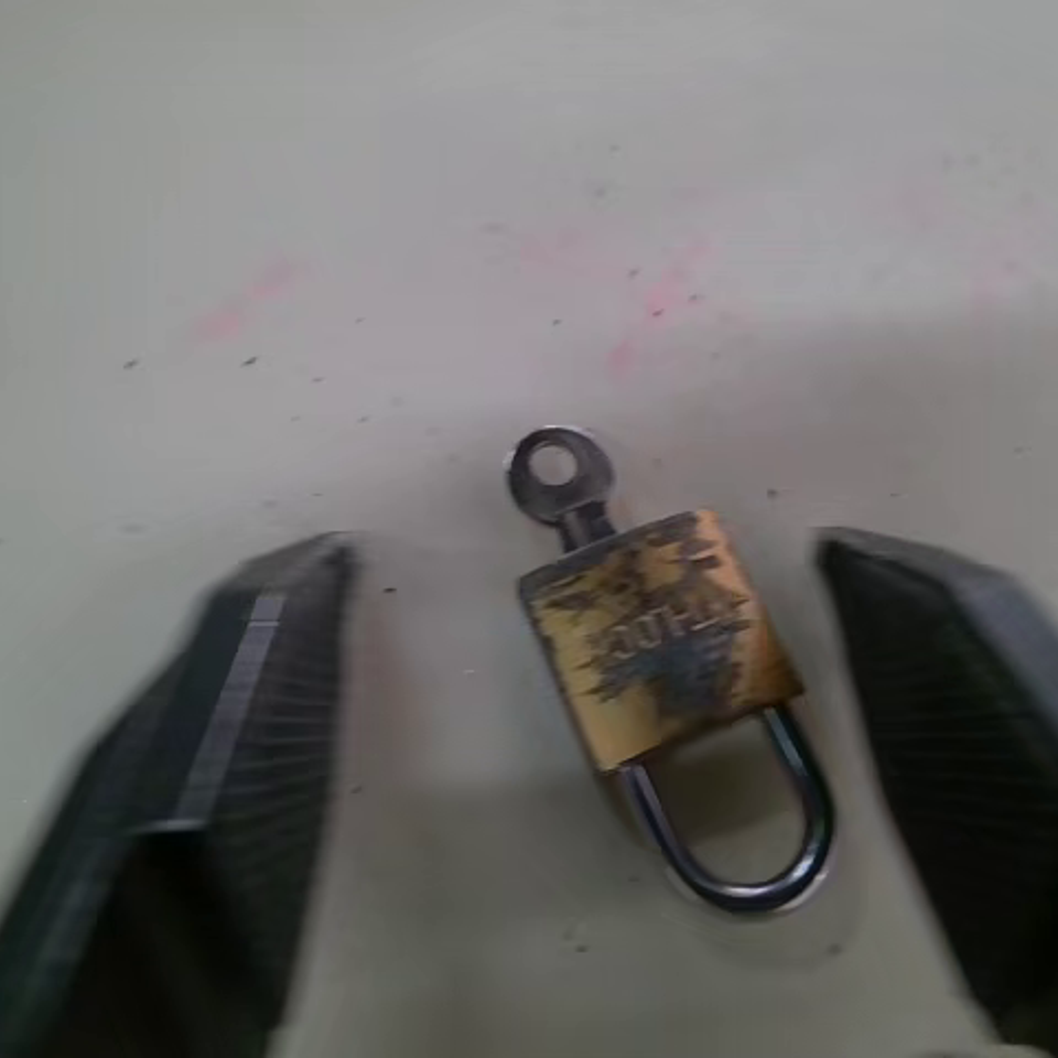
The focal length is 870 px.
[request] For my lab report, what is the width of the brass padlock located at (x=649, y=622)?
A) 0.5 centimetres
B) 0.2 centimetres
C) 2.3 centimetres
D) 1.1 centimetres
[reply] C
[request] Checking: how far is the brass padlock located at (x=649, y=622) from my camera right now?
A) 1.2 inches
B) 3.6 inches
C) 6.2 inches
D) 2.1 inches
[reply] B
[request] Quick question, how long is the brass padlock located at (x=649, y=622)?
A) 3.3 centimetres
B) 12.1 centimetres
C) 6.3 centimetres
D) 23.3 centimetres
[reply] C
